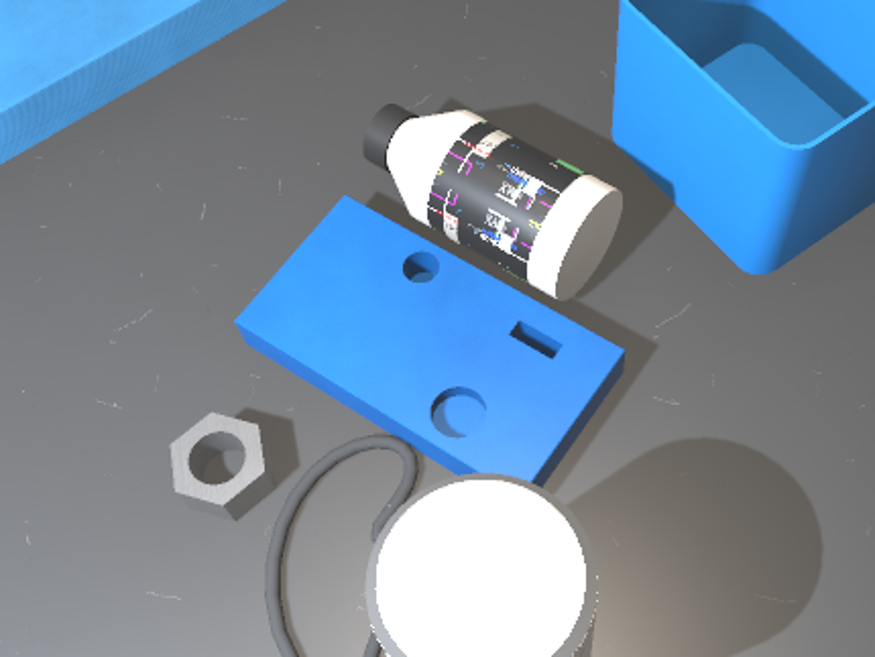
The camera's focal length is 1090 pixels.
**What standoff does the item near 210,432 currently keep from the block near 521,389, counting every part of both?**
3.4 centimeters.

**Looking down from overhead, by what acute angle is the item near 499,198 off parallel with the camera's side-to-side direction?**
37°.

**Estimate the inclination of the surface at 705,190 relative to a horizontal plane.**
90°.

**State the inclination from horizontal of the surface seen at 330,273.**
0°.

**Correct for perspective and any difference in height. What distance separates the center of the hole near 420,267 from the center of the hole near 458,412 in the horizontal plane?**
7.6 centimeters.

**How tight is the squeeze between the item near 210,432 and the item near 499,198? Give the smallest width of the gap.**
12.2 centimeters.

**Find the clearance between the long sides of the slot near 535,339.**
0.9 centimeters.

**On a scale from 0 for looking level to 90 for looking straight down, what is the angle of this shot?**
60°.

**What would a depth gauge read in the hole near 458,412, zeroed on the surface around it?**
0.9 centimeters.

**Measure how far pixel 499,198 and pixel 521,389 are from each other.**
8.4 centimeters.

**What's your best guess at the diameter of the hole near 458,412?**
2.4 centimeters.

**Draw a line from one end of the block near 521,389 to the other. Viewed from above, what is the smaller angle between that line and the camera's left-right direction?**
36°.

